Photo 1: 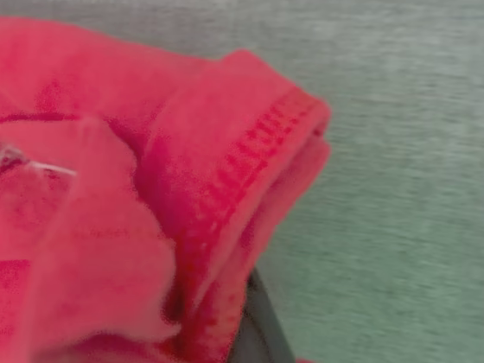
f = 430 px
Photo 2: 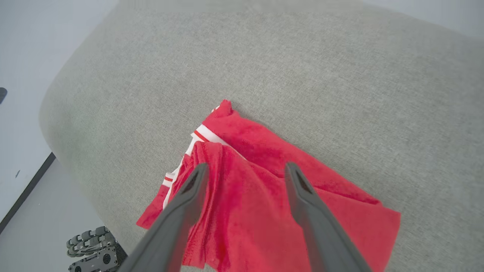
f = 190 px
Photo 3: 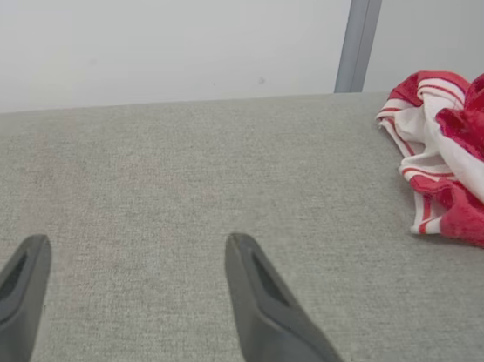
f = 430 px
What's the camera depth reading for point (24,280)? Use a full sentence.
From the look of it, point (24,280) is 8.3cm from the camera.

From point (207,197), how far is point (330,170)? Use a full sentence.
Measured in 3D, the distance from point (207,197) to point (330,170) is 9.2cm.

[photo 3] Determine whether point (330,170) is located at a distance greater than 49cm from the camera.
no

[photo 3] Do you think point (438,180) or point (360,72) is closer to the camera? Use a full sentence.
Of the two, point (438,180) and point (360,72), the one nearest the camera is point (438,180).

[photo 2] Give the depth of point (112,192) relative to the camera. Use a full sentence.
From where the picture was taken, point (112,192) is about 27.4cm away.

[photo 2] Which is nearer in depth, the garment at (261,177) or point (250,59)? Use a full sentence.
From the camera's viewpoint, the closer of the garment at (261,177) and point (250,59) is the garment at (261,177).

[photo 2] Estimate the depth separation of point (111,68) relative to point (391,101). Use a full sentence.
Subtracting the depth of point (391,101) from that of point (111,68) gives 14.2cm.

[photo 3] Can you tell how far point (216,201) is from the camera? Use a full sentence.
The depth at point (216,201) is 27.9cm.

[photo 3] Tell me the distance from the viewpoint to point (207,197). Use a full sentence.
Point (207,197) sits 28.1cm from the camera.

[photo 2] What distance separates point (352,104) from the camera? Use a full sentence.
The camera is separated from point (352,104) by 20.7cm.

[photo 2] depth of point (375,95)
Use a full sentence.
The z-distance from the camera to point (375,95) is 20.5cm.

